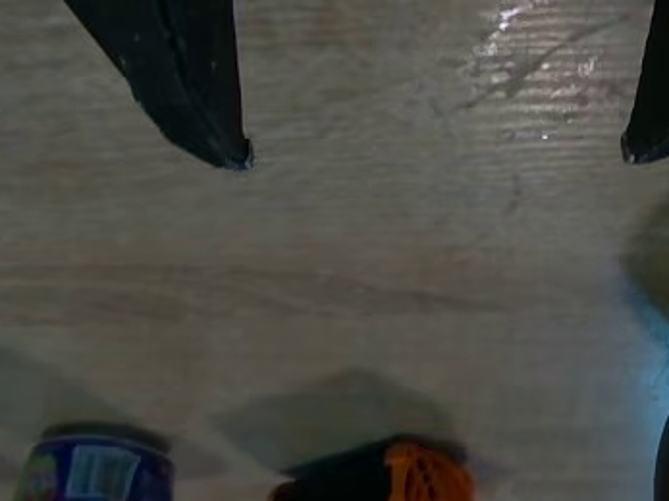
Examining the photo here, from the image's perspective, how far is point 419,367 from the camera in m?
0.291

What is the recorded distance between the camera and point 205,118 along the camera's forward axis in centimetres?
9.2

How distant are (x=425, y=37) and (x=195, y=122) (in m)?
0.093

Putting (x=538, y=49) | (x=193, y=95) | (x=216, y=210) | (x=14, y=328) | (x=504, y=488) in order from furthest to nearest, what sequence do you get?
(x=504, y=488) > (x=14, y=328) > (x=216, y=210) > (x=538, y=49) > (x=193, y=95)

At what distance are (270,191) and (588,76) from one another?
91 mm

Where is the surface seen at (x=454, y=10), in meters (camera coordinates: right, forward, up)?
(0.026, 0.163, 0.052)

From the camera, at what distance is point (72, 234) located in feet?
0.781

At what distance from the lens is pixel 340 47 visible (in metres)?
0.174

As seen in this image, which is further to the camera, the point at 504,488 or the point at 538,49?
the point at 504,488

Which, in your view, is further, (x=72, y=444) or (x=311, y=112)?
(x=72, y=444)

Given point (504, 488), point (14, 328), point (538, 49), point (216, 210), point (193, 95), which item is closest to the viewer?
point (193, 95)

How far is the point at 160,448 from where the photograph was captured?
37.0cm

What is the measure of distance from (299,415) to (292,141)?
16.6 centimetres

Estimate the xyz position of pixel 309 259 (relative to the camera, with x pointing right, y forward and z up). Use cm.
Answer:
(-0.8, 24.1, -0.3)

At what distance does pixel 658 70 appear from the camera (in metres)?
0.097

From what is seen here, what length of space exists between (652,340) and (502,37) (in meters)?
0.142

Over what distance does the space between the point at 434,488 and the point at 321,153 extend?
191 millimetres

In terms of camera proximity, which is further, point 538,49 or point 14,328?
point 14,328

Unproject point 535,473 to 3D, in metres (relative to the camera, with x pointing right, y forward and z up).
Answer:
(0.097, 0.364, -0.108)

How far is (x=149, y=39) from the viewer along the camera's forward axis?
7.8 centimetres

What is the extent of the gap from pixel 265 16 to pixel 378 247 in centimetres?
8.7

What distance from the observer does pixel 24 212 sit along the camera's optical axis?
9.13 inches

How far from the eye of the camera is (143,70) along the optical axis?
0.082 meters
